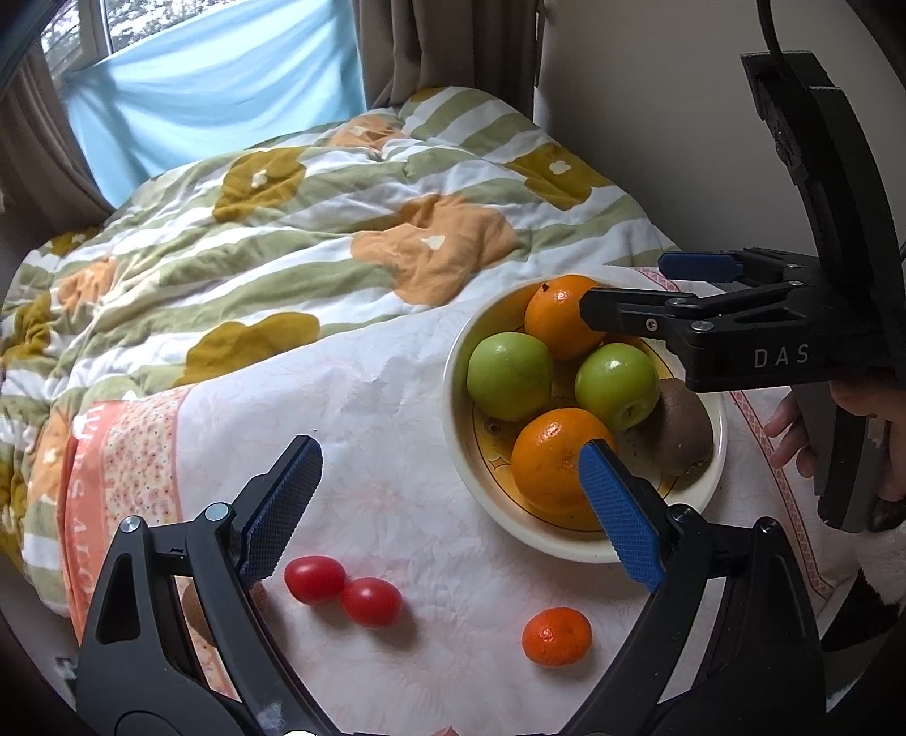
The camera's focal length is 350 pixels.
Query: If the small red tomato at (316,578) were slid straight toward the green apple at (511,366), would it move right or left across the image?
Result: right
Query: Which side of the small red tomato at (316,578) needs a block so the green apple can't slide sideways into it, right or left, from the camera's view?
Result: right
